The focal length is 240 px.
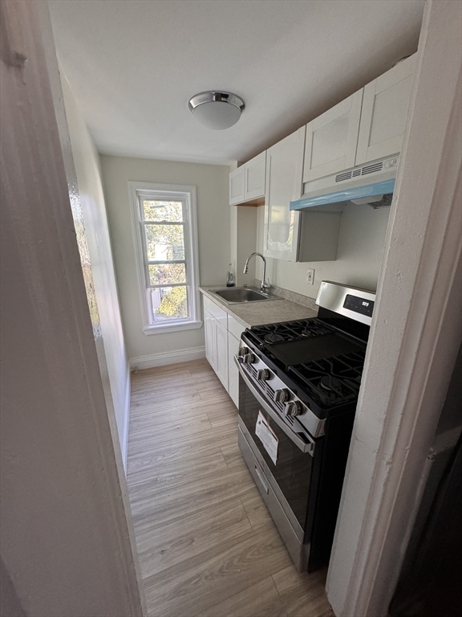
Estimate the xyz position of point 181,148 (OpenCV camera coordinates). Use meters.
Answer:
(-0.46, -1.49, 2.23)

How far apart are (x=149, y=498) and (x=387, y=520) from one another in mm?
1350

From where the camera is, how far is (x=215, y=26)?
0.97 metres

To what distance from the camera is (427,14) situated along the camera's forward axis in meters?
0.53

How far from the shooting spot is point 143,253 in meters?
2.77

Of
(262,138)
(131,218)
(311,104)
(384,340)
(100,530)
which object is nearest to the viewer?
(100,530)

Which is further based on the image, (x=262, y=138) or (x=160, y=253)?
(x=160, y=253)

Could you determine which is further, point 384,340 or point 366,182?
point 366,182

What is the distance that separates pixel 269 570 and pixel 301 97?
2555 millimetres

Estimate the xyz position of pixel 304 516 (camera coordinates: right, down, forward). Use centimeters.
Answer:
(32, 90, 104)

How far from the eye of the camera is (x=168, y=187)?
2623 millimetres

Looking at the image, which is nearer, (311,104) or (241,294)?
(311,104)

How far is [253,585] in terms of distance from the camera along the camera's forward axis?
3.66 feet

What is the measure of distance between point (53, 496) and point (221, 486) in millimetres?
1421

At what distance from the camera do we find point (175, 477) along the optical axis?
163 centimetres

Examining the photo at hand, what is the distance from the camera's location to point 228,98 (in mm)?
1435

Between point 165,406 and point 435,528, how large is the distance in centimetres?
203

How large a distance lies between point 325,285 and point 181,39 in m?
1.49

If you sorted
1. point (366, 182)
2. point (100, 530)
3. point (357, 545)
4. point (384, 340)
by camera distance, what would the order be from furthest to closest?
point (366, 182) > point (357, 545) > point (384, 340) > point (100, 530)

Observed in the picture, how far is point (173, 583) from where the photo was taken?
1.13 metres

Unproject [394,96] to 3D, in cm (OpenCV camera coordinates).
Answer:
(69, -89, 101)

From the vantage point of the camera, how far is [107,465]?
46 centimetres

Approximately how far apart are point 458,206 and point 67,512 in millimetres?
997
